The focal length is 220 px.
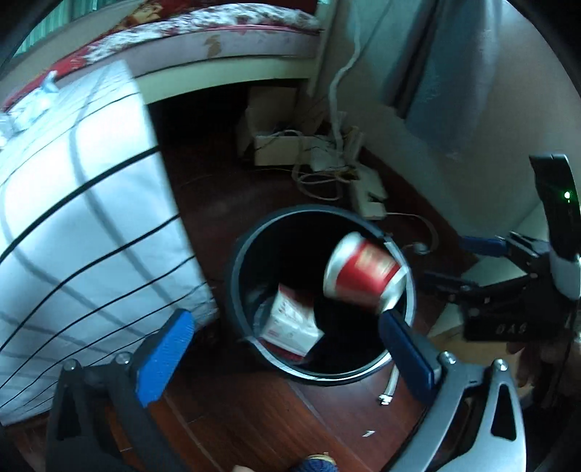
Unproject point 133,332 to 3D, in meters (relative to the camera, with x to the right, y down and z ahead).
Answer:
(-0.134, 0.075, 0.154)

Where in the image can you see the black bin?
(240, 291)

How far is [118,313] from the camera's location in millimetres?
122

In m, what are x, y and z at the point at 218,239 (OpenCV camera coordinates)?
(-0.167, -0.023, 0.552)

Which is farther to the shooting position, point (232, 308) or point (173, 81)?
point (173, 81)

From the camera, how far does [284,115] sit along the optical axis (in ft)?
2.638

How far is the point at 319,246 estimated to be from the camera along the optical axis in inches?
14.89

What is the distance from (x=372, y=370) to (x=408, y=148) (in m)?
0.714

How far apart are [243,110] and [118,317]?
36.32 inches

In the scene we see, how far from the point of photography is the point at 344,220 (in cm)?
32.0

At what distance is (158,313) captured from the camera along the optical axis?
6.24 inches

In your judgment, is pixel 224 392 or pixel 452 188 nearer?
pixel 224 392

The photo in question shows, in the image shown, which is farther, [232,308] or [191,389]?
[191,389]

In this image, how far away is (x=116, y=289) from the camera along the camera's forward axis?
10.5 centimetres

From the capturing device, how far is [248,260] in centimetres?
29.7

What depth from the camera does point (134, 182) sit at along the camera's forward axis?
72mm

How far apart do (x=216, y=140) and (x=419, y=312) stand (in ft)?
3.034

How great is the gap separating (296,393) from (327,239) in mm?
313
